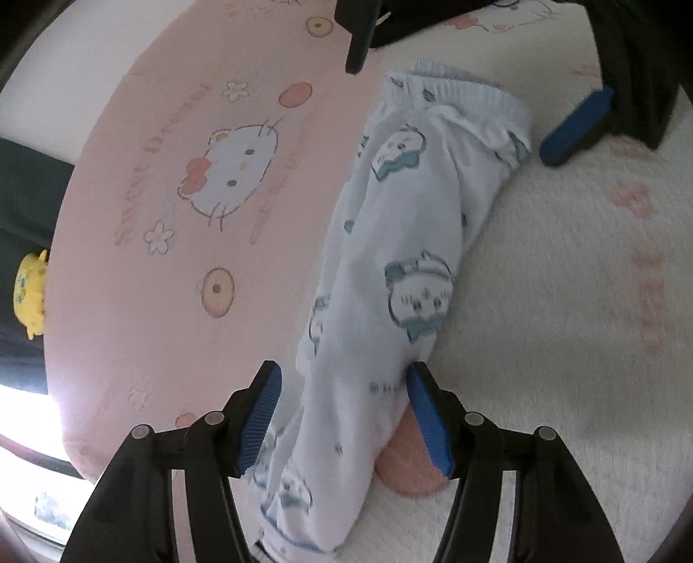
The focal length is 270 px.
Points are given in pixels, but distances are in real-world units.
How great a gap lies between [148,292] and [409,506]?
442 millimetres

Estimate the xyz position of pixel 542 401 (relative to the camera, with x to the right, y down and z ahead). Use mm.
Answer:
(86, 46, 84)

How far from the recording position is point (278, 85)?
36.1cm

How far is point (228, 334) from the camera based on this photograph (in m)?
0.335

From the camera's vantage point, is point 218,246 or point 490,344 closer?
point 490,344

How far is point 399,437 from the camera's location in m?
0.134

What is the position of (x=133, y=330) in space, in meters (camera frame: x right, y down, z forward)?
(-0.356, 0.062, 0.345)

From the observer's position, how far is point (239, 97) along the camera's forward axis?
13.83 inches

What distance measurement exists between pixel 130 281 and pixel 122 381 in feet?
0.618

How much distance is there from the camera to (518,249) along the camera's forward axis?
110 millimetres

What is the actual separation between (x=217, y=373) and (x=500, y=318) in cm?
35.6

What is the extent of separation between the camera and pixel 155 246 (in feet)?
1.130

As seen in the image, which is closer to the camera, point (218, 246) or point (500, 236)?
point (500, 236)

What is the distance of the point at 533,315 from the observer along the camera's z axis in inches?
3.86

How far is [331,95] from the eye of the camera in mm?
317

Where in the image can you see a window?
(26,403)

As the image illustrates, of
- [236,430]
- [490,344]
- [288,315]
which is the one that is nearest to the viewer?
[236,430]

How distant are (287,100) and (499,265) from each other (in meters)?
0.439
